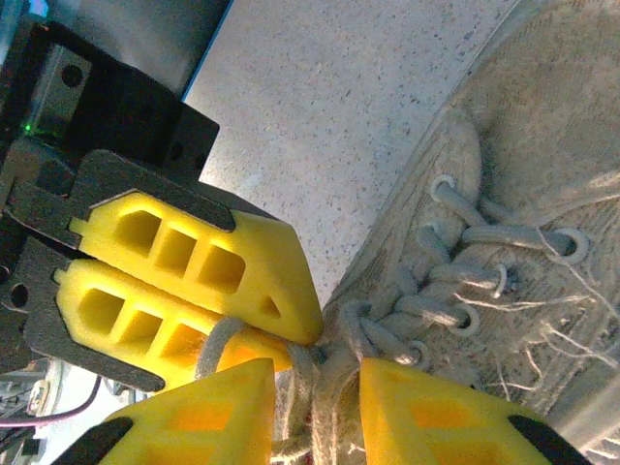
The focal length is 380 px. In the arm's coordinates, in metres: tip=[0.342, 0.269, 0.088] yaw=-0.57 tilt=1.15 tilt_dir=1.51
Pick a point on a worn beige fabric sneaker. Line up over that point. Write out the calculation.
Worn beige fabric sneaker: pixel (500, 305)
Where the gripper would land: (319, 377)
Offset right in the image ≈ 0.037 m
Offset up in the image ≈ 0.015 m
Image right, in the arm's axes = (cos(yaw), sin(yaw)) = (cos(-0.57), sin(-0.57)) = (0.842, -0.540)
Image up, in the arm's axes = (-sin(yaw), cos(yaw)) = (0.540, 0.842)
Move = offset right × image right + offset up × image up = 0.037 × (0.842, -0.540) + 0.015 × (0.540, 0.842) = (0.039, -0.007) m
Goal = tip + move = (0.342, 0.269) + (0.039, -0.007) = (0.381, 0.262) m
Distance to move = √(0.039² + (-0.007)²) = 0.040 m
Lined up to begin with (within 0.02 m)? 0.040 ≥ 0.02, so no
